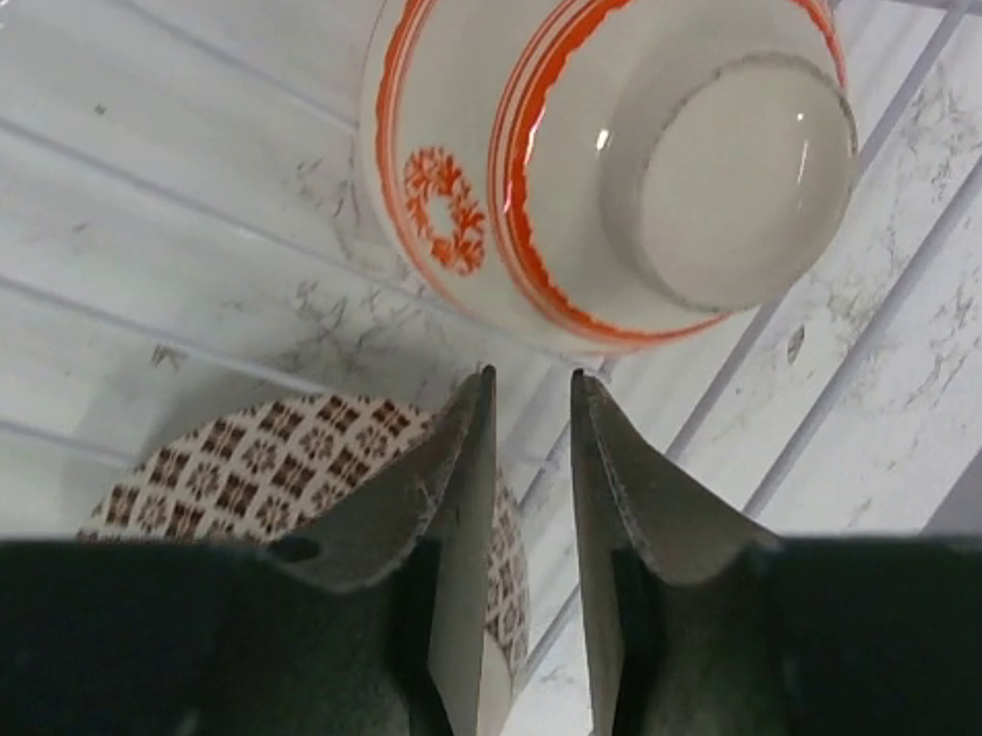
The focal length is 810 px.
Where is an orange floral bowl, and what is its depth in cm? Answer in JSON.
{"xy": [608, 123], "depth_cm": 13.2}
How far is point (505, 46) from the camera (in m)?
0.14
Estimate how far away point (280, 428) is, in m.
0.18
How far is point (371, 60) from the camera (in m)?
0.17
